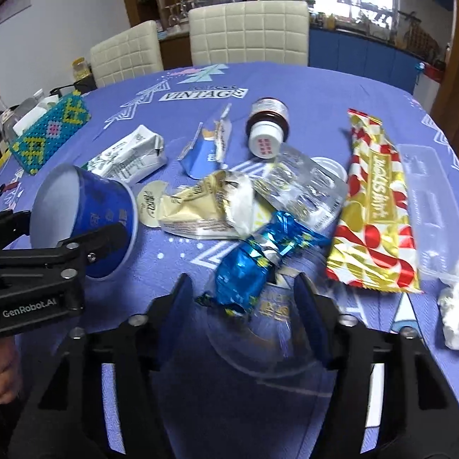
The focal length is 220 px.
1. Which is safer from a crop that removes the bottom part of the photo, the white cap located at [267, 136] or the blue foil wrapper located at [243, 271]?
the white cap
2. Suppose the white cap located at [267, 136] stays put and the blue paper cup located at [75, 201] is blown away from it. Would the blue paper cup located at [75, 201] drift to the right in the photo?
no
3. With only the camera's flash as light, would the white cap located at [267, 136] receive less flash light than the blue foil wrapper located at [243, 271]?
yes
